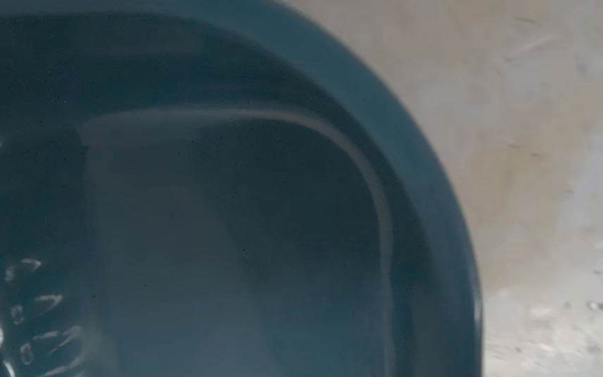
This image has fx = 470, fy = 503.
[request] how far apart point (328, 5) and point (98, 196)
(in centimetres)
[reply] around 7.8 cm
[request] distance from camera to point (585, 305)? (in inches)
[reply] around 4.7 in
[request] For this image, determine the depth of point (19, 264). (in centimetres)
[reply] around 14.5 cm
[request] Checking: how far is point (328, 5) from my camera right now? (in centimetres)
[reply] around 12.1 cm
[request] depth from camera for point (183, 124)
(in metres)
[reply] around 0.129 m
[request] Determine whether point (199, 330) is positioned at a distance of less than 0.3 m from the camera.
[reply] yep
